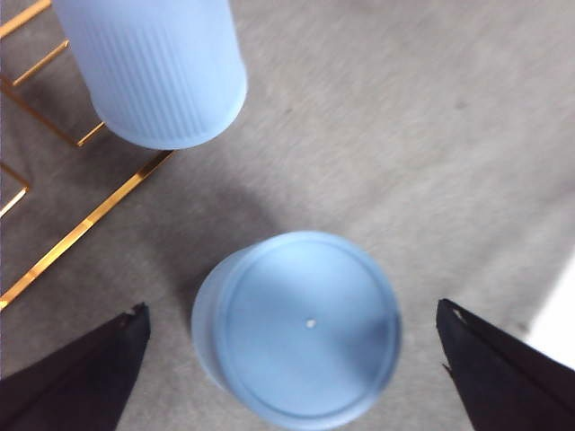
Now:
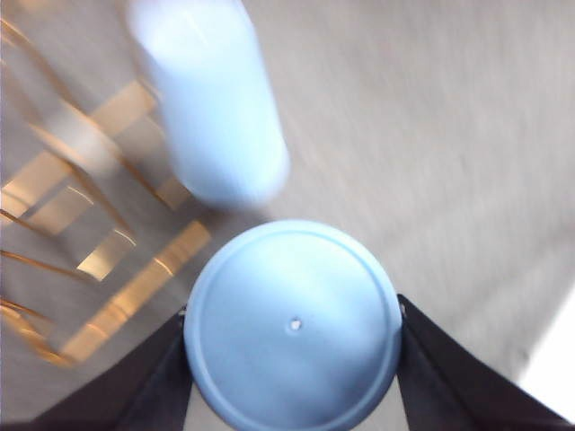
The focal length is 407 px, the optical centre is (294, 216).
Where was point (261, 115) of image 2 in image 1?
[208, 14]
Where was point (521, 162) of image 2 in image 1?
[525, 102]
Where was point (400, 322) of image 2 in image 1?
on the gripper
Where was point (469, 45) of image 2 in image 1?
out of view
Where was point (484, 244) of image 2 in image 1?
[483, 200]
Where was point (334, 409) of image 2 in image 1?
moved
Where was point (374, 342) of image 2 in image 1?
moved
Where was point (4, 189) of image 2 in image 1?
out of view
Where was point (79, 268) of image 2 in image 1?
out of view
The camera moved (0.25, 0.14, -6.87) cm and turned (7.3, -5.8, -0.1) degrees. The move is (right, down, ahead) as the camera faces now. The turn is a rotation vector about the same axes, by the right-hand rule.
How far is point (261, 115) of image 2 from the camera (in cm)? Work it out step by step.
Match in image 1: (208, 14)
Lens distortion: small
Without the rotation = (208, 14) rotated by (-7.3, 5.8, 0.1) degrees = (254, 78)
Disparity in y = 78 - 115 = -37 px
Pixels from centre = 78 - 216 = -138 px
Depth = (focal length × move down - pixels from centre × move ahead) / disparity = (407 × 0.14 - (-138) × (-6.87)) / (-37) = (56.98 - 948.06) / (-37) = -891.08 / (-37) = 24.1 cm
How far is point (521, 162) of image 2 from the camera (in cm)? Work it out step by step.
Match in image 1: (525, 102)
Lens distortion: small
Without the rotation = (525, 102) rotated by (-7.3, 5.8, 0.1) degrees = (576, 151)
Disparity in x = 576 - 521 = 55 px
Pixels from centre = 576 - 294 = 282 px
Depth = (focal length × move right - pixels from centre × move ahead) / disparity = (407 × 0.25 - 282 × (-6.87)) / 55 = (101.75 - (-1937.34)) / 55 = 2039.09 / 55 = 37.1 cm
